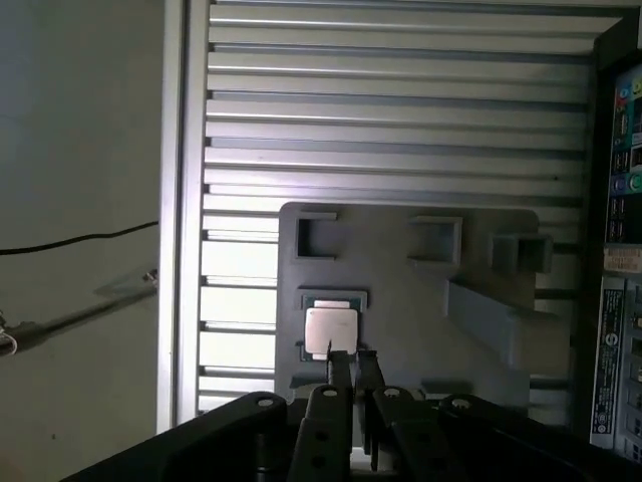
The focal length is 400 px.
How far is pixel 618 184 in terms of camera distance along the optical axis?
0.995 feet

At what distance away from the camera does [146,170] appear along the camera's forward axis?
3.873 feet

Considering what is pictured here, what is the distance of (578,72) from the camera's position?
329 mm

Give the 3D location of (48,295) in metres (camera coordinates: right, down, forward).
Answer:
(-0.837, 0.152, 1.202)

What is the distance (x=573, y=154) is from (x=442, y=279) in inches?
6.05

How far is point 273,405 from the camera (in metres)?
0.11

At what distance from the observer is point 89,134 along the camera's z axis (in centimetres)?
117.8

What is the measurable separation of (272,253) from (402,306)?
0.12 m

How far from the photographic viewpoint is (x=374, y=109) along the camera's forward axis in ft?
1.10

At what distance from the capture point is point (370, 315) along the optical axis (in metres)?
0.34

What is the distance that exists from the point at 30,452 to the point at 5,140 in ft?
3.19

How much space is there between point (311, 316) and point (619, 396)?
258mm

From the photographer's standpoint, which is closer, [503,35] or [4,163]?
[503,35]

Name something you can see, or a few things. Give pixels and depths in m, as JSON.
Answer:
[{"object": "grey tray", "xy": [401, 291], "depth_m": 0.334}, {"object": "cpu", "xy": [332, 329], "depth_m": 0.322}]

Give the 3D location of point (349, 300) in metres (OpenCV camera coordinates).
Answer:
(0.023, 0.045, 0.325)

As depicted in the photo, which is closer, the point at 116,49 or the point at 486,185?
the point at 486,185

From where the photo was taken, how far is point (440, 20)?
1.083 ft
